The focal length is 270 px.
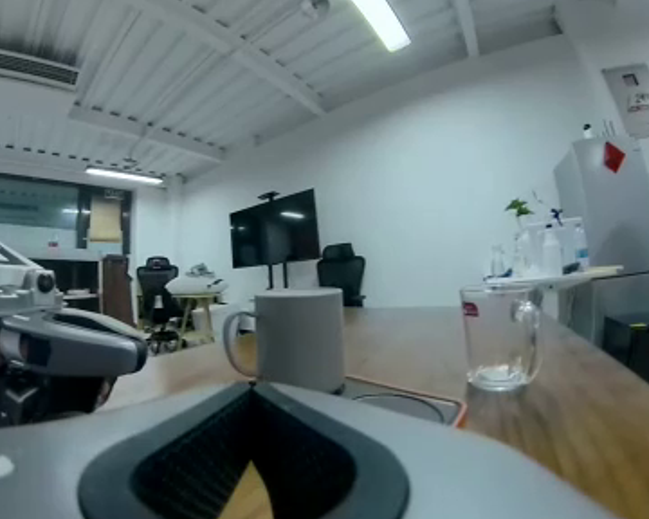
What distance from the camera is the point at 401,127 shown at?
8.781 feet

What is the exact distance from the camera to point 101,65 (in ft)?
5.380

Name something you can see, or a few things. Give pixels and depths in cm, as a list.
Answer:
- grey mug [298,337]: 22.7 cm

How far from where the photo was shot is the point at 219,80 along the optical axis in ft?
7.849

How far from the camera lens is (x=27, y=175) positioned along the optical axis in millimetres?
2530

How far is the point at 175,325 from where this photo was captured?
3.001 metres

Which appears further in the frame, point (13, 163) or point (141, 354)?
point (13, 163)

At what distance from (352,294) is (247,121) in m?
2.595

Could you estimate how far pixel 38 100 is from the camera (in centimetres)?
136.5

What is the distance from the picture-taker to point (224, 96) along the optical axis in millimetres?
2676

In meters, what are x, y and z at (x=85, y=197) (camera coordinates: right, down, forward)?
(-3.903, -1.054, 3.322)

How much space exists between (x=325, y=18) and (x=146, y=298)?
3403 millimetres

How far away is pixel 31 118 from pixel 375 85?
4.206 m

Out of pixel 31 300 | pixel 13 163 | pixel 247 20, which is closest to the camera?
pixel 31 300

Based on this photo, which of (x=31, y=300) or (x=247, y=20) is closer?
(x=31, y=300)

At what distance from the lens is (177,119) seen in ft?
9.516

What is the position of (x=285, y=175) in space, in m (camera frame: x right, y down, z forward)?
(-0.467, -1.072, 3.357)

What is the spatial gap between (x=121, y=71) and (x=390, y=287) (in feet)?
11.315
